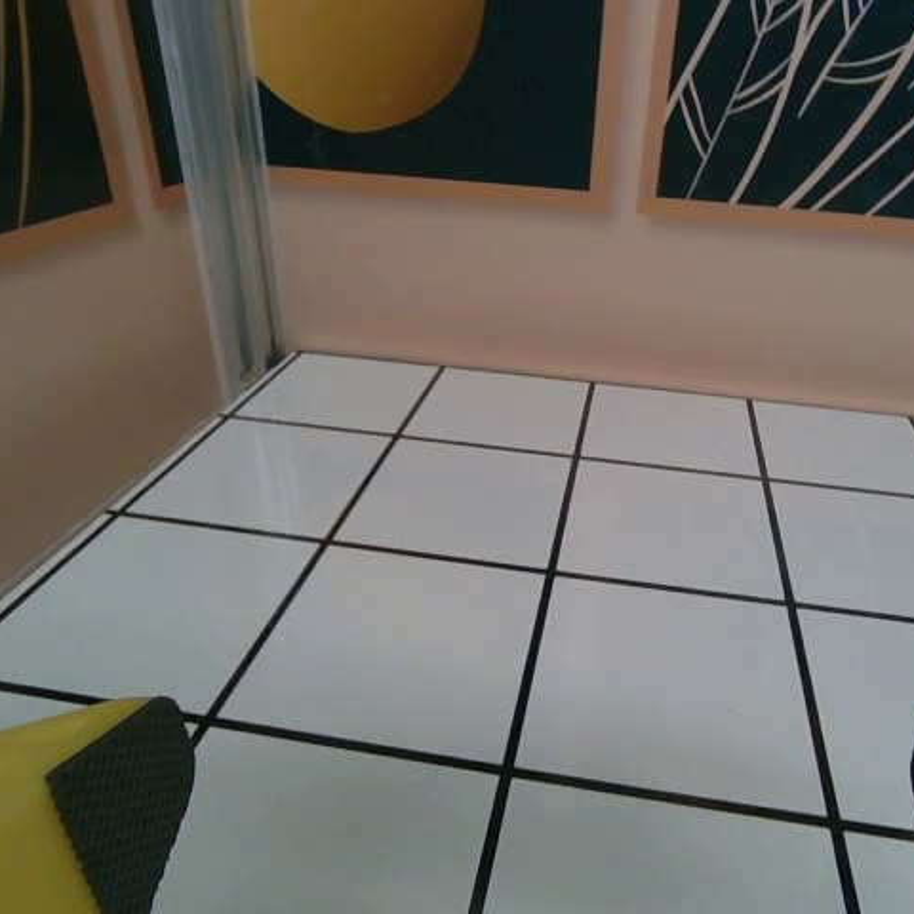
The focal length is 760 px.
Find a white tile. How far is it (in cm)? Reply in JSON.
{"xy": [661, 690], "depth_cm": 26.6}
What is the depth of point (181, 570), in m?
0.311
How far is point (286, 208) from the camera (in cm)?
50.2
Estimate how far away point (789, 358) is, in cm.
49.7
